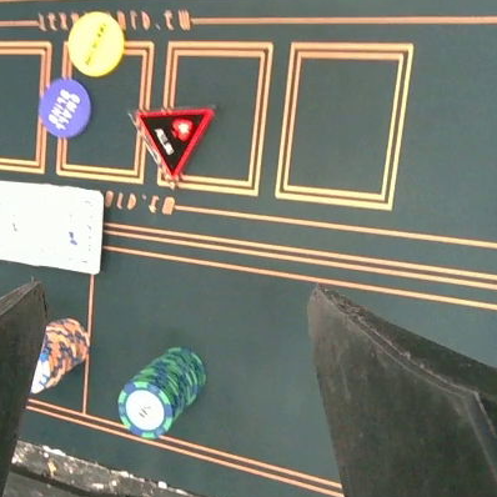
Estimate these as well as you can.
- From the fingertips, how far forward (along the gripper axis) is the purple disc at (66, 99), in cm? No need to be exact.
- 26 cm
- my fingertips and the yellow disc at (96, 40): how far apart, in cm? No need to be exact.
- 30 cm
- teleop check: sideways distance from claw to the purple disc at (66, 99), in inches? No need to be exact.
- 4 in left
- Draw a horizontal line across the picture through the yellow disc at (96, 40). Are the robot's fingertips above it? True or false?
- false
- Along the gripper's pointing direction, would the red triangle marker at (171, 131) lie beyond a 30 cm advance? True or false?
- false
